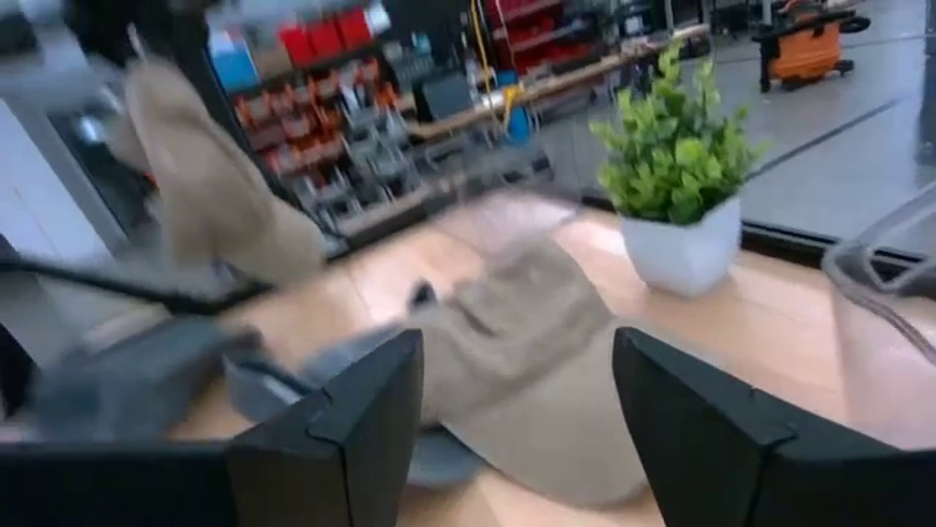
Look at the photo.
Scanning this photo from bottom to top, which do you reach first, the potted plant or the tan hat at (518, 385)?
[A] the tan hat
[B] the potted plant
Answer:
[A] the tan hat
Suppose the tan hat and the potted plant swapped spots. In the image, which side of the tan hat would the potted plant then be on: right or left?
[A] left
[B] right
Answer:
[A] left
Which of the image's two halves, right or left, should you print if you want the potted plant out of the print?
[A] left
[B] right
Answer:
[A] left
